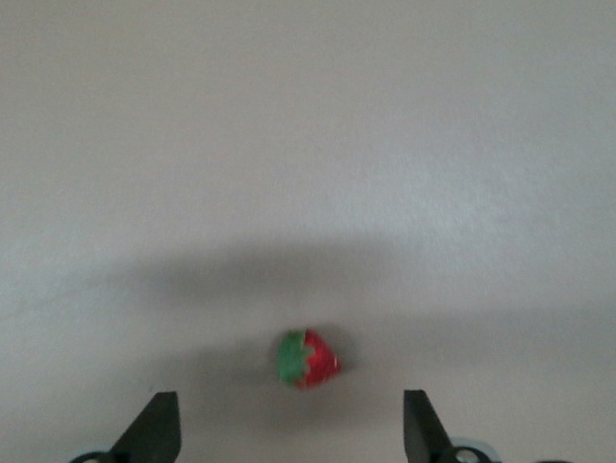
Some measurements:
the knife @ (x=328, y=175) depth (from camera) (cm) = knife not visible
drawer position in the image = not in view
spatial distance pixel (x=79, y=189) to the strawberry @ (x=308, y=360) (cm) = 17.7
